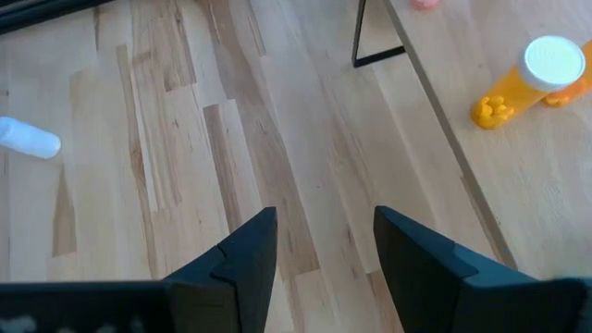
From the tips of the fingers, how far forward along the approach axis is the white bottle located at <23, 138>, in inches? The forward distance from the fingertips along the tool axis to the white bottle located at <23, 138> is 9 in.
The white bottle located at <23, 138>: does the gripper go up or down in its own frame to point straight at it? For pointing at the white bottle located at <23, 138>, the required vertical shift in the gripper frame is down.
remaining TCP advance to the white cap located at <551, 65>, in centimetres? Along the gripper's pointing direction, the white cap located at <551, 65> lies ahead of the fingertips by 5 cm.
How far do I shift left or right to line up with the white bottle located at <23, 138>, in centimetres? The off-center distance of the white bottle located at <23, 138> from the gripper centerline is 33 cm left.
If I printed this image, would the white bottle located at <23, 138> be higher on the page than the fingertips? Yes.
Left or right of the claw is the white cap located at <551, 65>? Relative to my fingers, the white cap located at <551, 65> is on my right.
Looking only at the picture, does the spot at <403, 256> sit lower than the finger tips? Yes.
